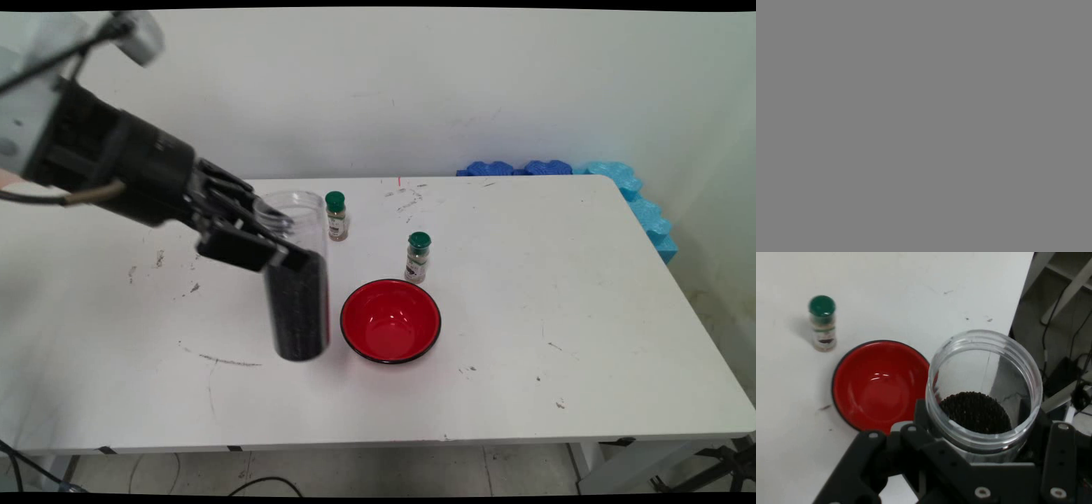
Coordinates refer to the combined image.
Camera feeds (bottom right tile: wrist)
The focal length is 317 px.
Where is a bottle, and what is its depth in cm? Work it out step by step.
Pixel: (822, 323)
Edge pixels: (810, 323), (834, 322)
Apparent size = √((834 - 810)² + (323 - 322)²) = 24 px
Real size ≈ 3.5 cm
Distance from the camera = focal length · real size / apparent size = 317 · 3.5 / 24 = 46.2 cm
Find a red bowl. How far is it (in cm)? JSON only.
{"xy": [880, 386], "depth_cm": 51.7}
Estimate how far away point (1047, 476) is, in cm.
10.6
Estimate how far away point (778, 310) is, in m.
0.54
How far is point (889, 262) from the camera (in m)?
0.64
